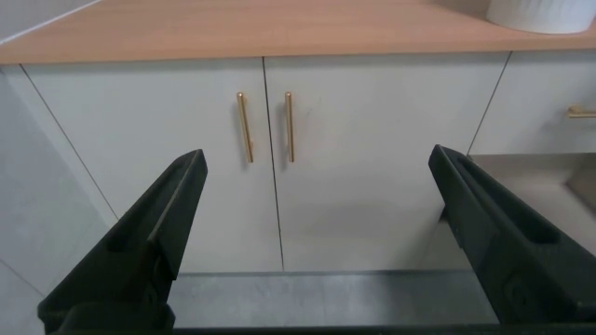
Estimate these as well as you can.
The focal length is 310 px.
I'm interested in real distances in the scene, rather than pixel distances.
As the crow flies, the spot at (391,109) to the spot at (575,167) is fifty-nine centimetres.
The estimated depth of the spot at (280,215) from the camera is seventy-five centimetres.
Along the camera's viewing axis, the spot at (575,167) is seventy-six centimetres out.
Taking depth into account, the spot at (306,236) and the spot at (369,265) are twenty-five centimetres apart.
